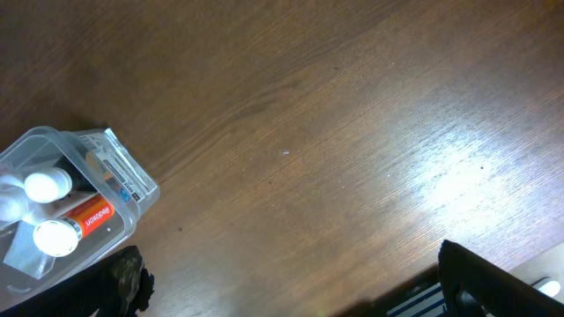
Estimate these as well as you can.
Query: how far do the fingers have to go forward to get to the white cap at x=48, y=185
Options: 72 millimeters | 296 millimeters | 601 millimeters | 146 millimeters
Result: 146 millimeters
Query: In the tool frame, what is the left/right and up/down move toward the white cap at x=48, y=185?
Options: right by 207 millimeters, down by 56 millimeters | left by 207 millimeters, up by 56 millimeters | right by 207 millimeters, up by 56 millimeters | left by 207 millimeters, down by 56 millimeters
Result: left by 207 millimeters, down by 56 millimeters
